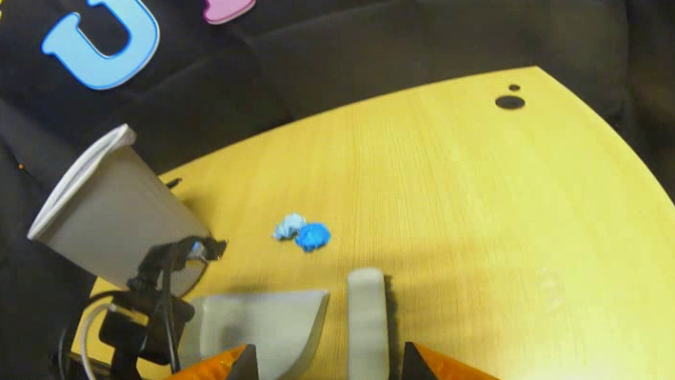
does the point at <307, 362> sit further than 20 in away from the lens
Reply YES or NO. NO.
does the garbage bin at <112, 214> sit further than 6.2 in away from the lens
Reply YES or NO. YES.
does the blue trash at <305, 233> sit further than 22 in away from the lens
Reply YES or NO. NO.
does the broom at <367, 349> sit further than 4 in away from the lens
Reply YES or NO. YES.
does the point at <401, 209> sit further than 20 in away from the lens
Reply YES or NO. NO.
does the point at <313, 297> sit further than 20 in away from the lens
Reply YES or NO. NO.
